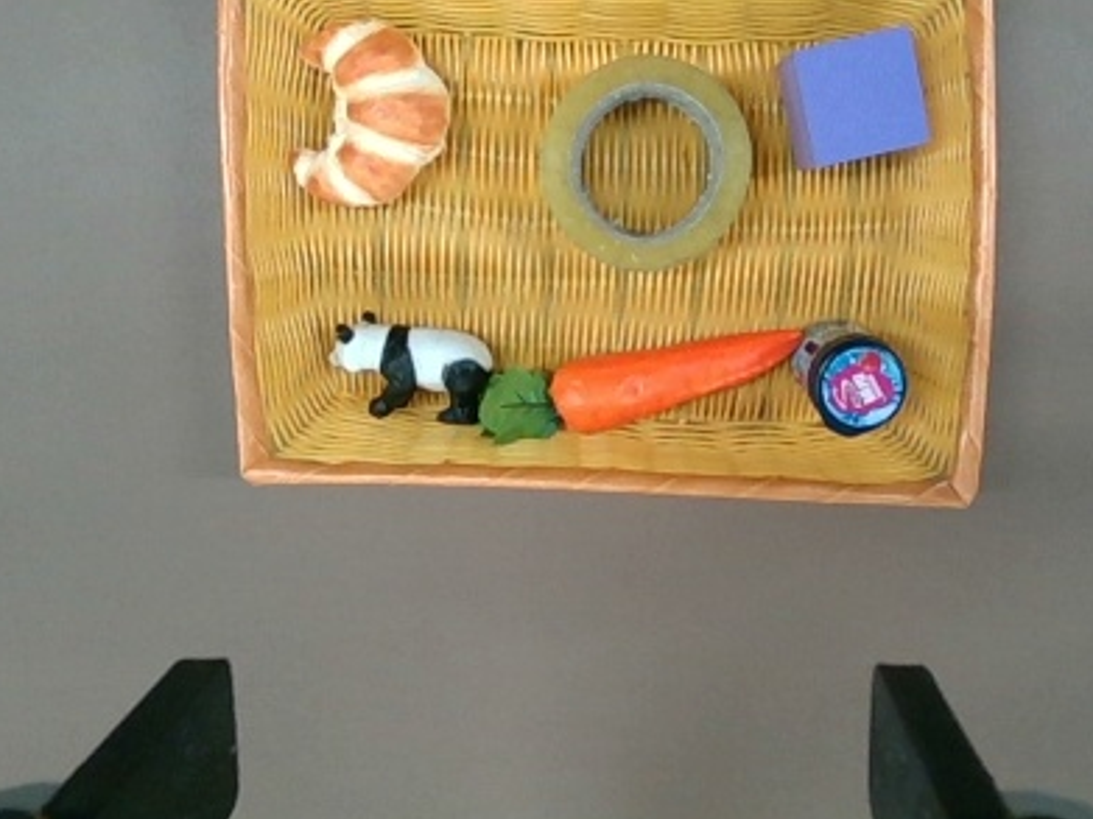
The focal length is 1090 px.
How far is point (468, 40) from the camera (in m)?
0.612
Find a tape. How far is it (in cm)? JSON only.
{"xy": [672, 82], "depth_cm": 56.4}
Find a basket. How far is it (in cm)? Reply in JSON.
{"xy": [876, 244], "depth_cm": 61.8}
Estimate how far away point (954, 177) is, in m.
0.575
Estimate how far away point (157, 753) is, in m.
0.126
